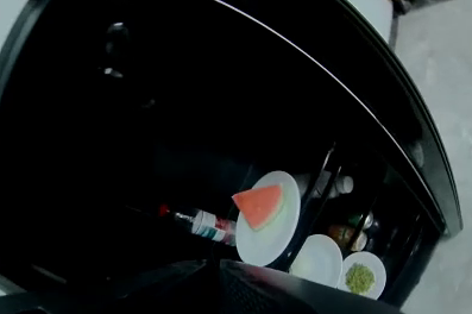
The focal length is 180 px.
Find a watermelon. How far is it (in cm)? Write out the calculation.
Position in the image: (259, 206)
Opposite edges: (243, 214), (282, 194)
Size in the image = √((282 − 243)² + (214 − 194)²) = 44 px
True size ≈ 5.9 cm
Distance from the camera = focal length × true size / size in the image = 180 × 5.9 / 44 = 24.1 cm
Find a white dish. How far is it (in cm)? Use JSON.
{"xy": [272, 236], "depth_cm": 23.0}
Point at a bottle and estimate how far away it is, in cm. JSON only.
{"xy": [201, 223], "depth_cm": 41.6}
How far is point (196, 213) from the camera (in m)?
0.430
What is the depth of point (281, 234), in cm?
22.2
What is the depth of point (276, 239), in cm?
22.5
